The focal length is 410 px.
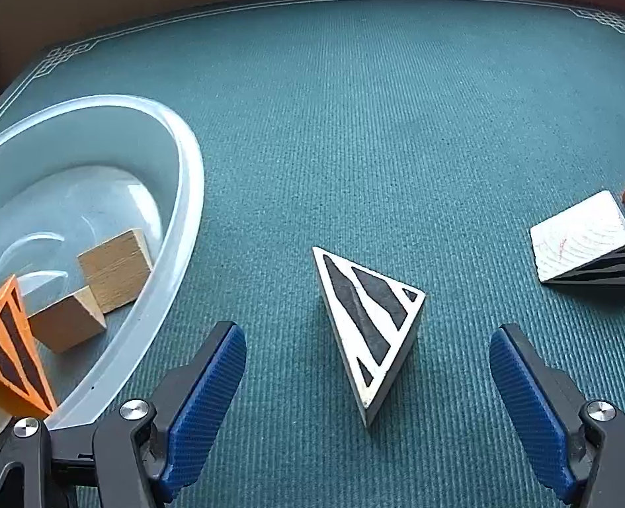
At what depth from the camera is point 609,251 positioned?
123 millimetres

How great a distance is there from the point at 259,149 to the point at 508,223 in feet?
0.438

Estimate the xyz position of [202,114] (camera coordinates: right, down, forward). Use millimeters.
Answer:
(-72, -87, 242)

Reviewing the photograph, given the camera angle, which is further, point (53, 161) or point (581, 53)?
point (581, 53)

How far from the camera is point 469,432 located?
117 mm

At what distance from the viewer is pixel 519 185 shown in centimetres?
17.8

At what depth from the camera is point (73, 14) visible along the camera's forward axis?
1.372ft

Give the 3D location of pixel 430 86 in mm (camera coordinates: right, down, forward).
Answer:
(74, -107, 236)

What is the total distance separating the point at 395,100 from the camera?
0.754 feet

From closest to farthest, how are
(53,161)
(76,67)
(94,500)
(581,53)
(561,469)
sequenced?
(561,469), (94,500), (53,161), (581,53), (76,67)

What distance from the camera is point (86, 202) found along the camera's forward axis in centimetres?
20.4

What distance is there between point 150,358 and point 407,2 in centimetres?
37.3

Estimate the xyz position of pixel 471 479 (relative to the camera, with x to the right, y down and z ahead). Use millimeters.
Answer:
(47, 73, 108)

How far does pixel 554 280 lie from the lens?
0.467 ft

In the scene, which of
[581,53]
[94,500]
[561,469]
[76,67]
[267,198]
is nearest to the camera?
[561,469]

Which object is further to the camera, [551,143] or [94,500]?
[551,143]

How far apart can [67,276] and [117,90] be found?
18.3cm

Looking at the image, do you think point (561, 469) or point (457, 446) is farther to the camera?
point (457, 446)

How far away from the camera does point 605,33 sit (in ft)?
0.953

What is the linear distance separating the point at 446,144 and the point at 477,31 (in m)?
0.171

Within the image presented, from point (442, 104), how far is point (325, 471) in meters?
0.206

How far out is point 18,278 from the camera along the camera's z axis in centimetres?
17.3

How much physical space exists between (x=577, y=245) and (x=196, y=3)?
0.489 metres
